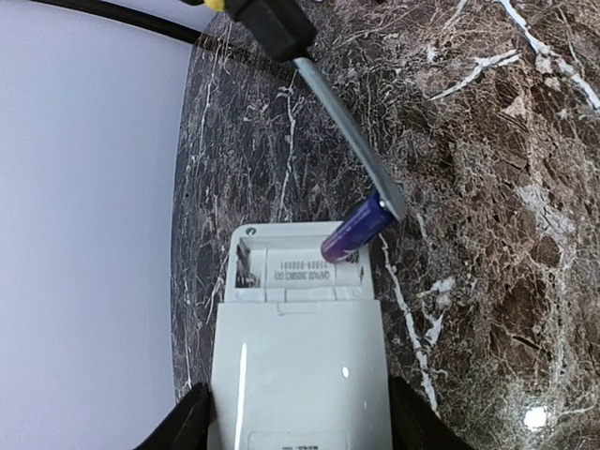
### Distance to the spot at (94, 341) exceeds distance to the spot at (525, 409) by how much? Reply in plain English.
The range offset of the spot at (94, 341) beyond the spot at (525, 409) is 0.357 metres.

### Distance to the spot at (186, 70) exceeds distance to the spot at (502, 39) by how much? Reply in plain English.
The range offset of the spot at (186, 70) beyond the spot at (502, 39) is 0.568 metres.

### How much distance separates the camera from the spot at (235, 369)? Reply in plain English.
Along the camera's viewing axis, the spot at (235, 369) is 0.090 metres out.

